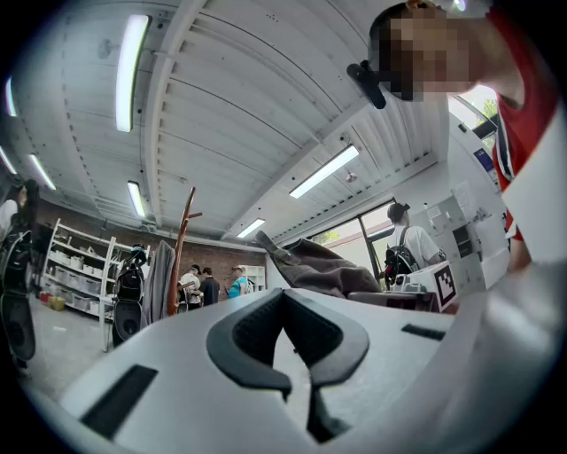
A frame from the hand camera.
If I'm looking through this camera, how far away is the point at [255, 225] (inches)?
I'd estimate 122.2 in.
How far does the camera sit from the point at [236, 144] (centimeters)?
It's about 159.0 cm away.
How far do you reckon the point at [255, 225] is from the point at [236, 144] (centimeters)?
~186.5 cm
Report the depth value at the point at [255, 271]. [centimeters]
464.6 cm, roughly.
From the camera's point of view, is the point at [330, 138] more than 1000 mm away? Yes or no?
Yes
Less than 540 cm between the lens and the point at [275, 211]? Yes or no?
Yes
